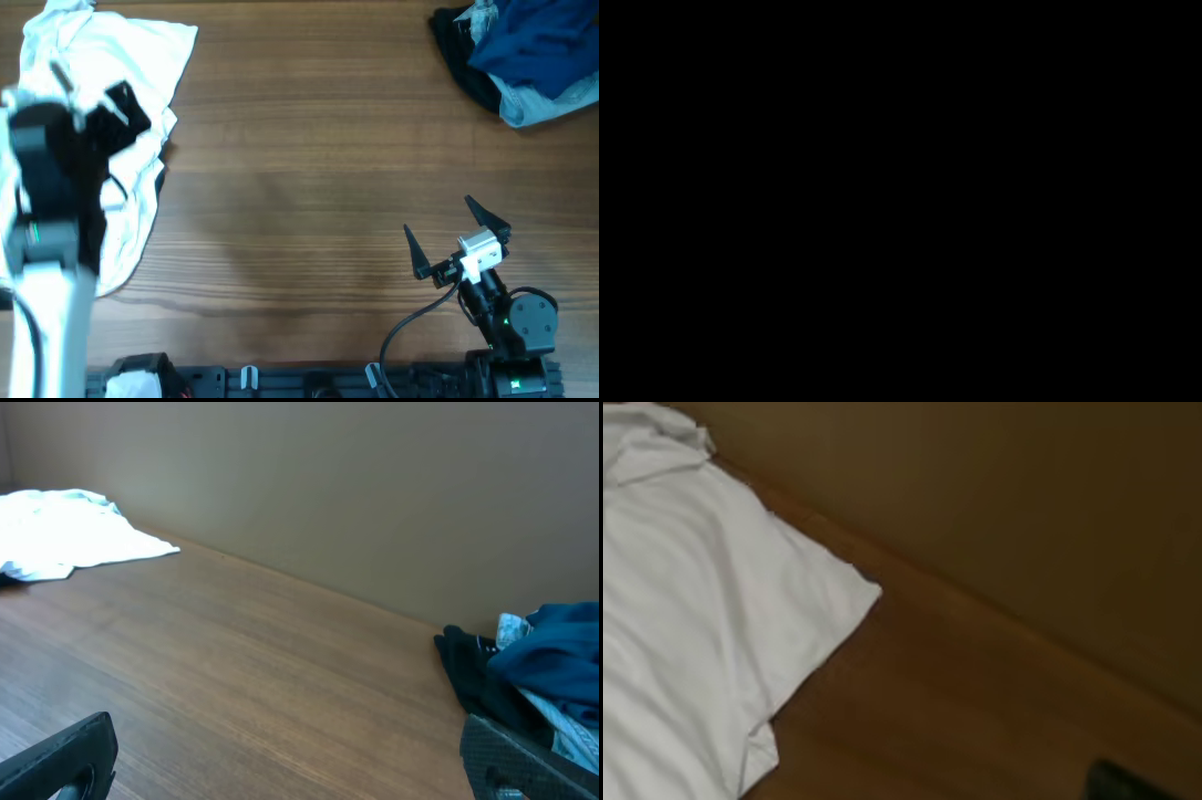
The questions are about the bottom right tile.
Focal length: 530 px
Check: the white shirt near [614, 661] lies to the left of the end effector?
yes
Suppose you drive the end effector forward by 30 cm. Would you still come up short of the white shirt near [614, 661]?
no
